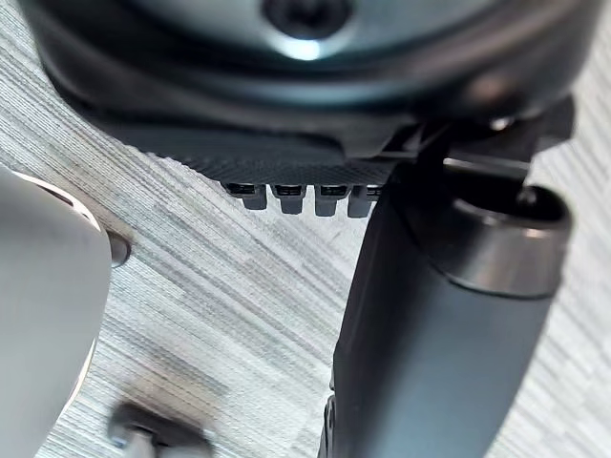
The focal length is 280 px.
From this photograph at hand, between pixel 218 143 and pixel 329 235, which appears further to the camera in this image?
pixel 329 235

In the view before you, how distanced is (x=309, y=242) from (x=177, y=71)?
1.836 ft

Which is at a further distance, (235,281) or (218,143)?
(235,281)

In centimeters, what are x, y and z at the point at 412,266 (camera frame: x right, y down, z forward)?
(1.5, 0.3, 4.4)

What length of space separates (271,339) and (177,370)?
17.9 centimetres

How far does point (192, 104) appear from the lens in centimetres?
4.8

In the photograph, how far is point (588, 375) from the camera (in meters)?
0.920

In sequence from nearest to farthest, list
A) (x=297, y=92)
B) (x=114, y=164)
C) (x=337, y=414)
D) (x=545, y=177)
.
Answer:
(x=297, y=92) → (x=337, y=414) → (x=114, y=164) → (x=545, y=177)

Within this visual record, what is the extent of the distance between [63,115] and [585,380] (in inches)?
59.68

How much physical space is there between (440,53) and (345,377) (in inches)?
2.39

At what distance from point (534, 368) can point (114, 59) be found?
3.592 feet

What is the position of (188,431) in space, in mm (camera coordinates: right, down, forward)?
(-241, 351, 535)

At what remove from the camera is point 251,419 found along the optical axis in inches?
22.55

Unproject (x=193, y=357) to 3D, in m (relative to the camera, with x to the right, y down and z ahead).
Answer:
(-0.234, 0.213, 0.539)

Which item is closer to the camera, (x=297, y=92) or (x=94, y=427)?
(x=297, y=92)

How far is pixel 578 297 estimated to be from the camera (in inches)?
35.38

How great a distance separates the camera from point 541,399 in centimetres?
83.7

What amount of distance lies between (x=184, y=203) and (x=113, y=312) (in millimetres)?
225

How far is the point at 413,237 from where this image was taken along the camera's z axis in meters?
0.045

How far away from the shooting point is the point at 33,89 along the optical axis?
0.457 m

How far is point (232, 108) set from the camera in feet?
0.158

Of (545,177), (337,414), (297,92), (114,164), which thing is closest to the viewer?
(297,92)

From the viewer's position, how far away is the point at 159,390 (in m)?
0.523
